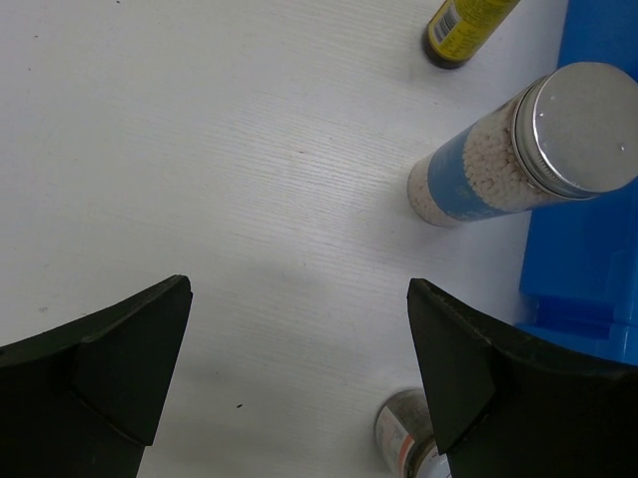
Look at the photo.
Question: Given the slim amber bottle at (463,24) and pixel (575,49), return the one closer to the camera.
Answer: Looks like the slim amber bottle at (463,24).

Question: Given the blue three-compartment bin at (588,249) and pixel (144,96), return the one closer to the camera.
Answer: Looks like the blue three-compartment bin at (588,249).

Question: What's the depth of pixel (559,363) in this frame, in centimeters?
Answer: Approximately 6.8 cm.

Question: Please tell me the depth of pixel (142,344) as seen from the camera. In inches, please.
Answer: Close to 4.3 in.

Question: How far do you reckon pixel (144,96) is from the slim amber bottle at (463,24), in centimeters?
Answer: I'd say 23.4 cm.

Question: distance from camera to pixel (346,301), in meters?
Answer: The depth is 0.297 m.

